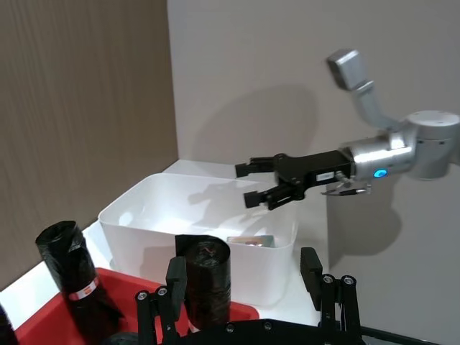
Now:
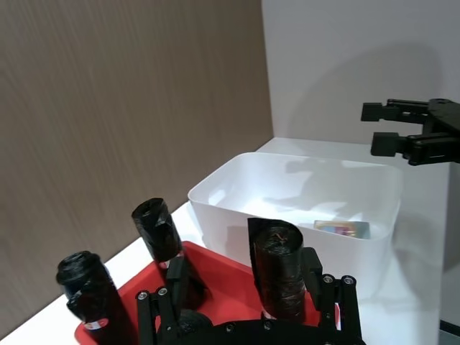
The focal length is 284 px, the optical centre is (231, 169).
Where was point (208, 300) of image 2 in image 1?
[123, 329]
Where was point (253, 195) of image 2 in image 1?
[163, 216]
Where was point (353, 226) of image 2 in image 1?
[260, 240]
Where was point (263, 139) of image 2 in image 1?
[169, 160]
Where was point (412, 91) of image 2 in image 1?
[297, 124]
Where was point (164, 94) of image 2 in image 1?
[67, 108]
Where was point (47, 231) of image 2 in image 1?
out of view
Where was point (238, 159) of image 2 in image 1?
[149, 180]
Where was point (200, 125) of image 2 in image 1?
[105, 143]
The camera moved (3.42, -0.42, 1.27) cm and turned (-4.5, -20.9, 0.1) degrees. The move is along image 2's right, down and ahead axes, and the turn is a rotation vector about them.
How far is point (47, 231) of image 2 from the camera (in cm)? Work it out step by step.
Match in image 1: out of view, so can't triangulate
Depth ≈ 43.2 cm
